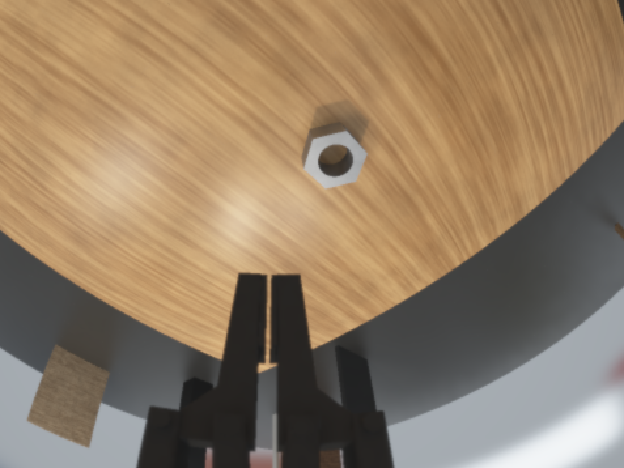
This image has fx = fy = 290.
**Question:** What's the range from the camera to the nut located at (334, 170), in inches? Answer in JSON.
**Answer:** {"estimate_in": 8.1}

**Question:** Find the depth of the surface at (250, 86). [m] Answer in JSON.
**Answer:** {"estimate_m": 0.172}

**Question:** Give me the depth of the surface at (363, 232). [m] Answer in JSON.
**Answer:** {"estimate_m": 0.260}

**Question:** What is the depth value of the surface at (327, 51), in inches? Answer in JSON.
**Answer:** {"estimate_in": 6.4}

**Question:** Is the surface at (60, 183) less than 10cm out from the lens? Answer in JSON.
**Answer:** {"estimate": false}

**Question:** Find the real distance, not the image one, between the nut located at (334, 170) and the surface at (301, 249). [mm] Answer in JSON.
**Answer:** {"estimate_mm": 87}

